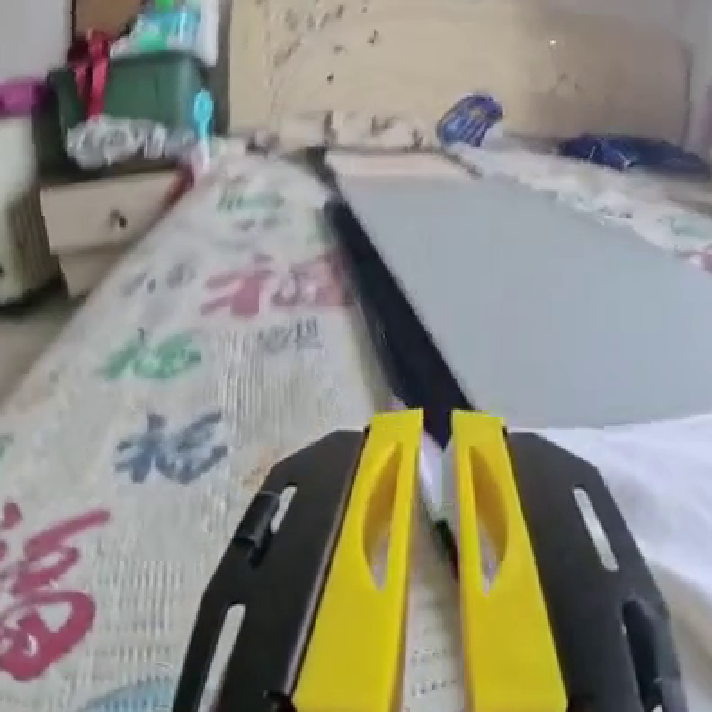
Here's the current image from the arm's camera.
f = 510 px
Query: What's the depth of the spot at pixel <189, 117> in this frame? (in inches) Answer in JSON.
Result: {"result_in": 64.2}
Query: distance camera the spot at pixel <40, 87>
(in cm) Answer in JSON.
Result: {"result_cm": 157.9}
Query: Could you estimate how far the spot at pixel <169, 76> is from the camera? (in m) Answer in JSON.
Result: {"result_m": 1.594}
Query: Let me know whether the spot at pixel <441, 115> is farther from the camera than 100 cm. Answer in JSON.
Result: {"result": true}
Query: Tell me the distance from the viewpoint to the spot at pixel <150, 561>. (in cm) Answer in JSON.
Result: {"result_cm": 26.8}
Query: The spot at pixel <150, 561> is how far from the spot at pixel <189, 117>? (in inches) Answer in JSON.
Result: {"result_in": 67.6}
